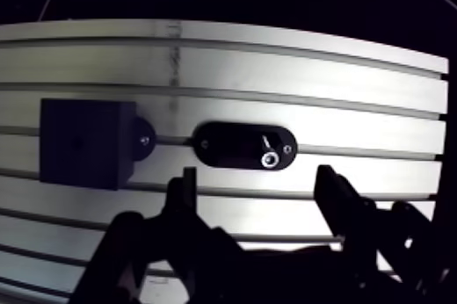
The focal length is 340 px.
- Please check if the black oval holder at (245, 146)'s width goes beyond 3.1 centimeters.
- Yes
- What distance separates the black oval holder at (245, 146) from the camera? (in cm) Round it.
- 33 centimeters
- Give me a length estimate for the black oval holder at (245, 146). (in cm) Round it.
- 11 centimeters
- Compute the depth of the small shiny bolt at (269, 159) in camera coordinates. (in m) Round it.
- 0.30 meters
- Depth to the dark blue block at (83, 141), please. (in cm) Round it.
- 27 centimeters
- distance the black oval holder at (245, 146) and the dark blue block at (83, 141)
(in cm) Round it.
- 15 centimeters
